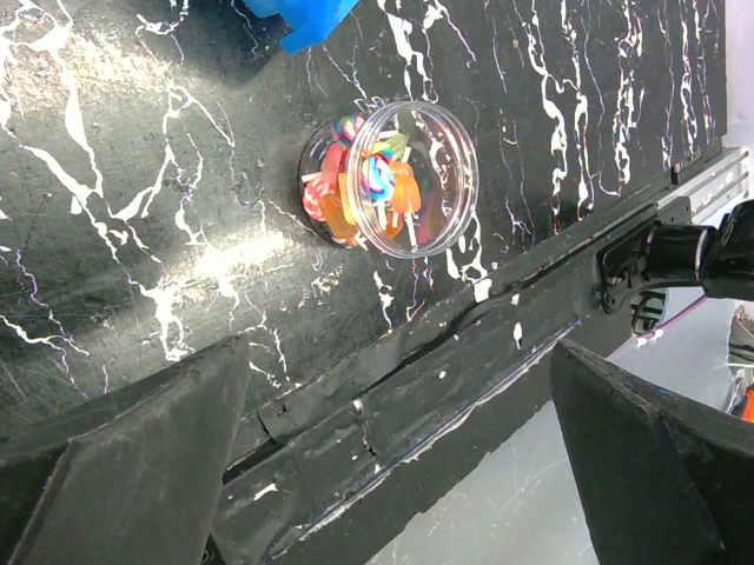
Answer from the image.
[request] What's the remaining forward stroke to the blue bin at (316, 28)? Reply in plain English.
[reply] In the pointing direction, the distance still to close between the jaws and the blue bin at (316, 28) is 151 millimetres.
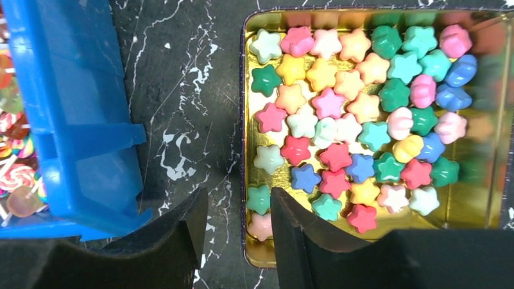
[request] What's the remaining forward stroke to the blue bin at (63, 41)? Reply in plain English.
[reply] In the pointing direction, the distance still to close between the jaws and the blue bin at (63, 41) is 56 millimetres.
